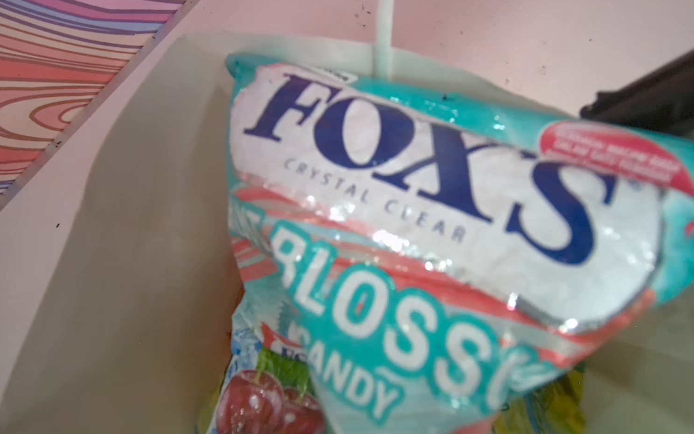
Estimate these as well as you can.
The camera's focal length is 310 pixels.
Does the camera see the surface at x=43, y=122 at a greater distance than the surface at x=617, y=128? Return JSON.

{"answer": true}

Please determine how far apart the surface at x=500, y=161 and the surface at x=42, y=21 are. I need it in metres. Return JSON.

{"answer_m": 0.535}

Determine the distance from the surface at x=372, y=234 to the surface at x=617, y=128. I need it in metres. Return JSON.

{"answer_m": 0.057}

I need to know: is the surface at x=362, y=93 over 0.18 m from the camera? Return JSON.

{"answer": false}

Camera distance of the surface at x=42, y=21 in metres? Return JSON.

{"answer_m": 0.392}

